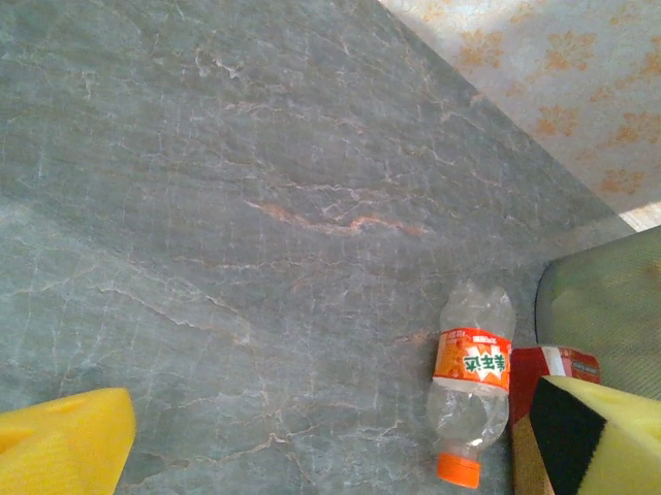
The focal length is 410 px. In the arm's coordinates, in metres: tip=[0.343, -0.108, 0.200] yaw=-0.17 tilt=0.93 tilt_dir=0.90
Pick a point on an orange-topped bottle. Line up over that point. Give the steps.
Orange-topped bottle: at (467, 402)
Where the gripper would land: (168, 393)
Error right in the image: about 0.207 m
Error up in the image: about -0.009 m
Image right, in the arm's axes = (cos(yaw), sin(yaw)) = (cos(-0.17), sin(-0.17)) = (0.986, -0.169)
Image up, in the arm's axes = (-sin(yaw), cos(yaw)) = (0.169, 0.986)
Move = error right * image right + error up * image up = 0.207 * (0.986, -0.169) + (-0.009) * (0.169, 0.986) = (0.203, -0.044) m
Target = tip + move = (0.343, -0.108) + (0.203, -0.044) = (0.546, -0.152) m
Length of the move = sqrt(0.203^2 + (-0.044)^2) = 0.208 m
Lined up already (within 0.02 m)? 0.208 >= 0.02, so no
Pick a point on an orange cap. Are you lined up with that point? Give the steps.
Orange cap: at (458, 469)
Where the gripper would land: (168, 393)
Error right in the image: about 0.201 m
Error up in the image: about -0.056 m
Image right, in the arm's axes = (cos(yaw), sin(yaw)) = (cos(-0.17), sin(-0.17)) = (0.986, -0.169)
Image up, in the arm's axes = (-sin(yaw), cos(yaw)) = (0.169, 0.986)
Move = error right * image right + error up * image up = 0.201 * (0.986, -0.169) + (-0.056) * (0.169, 0.986) = (0.189, -0.089) m
Target = tip + move = (0.343, -0.108) + (0.189, -0.089) = (0.532, -0.197) m
Length of the move = sqrt(0.189^2 + (-0.089)^2) = 0.209 m
Lined up (within 0.02 m)? 0.209 >= 0.02, so no
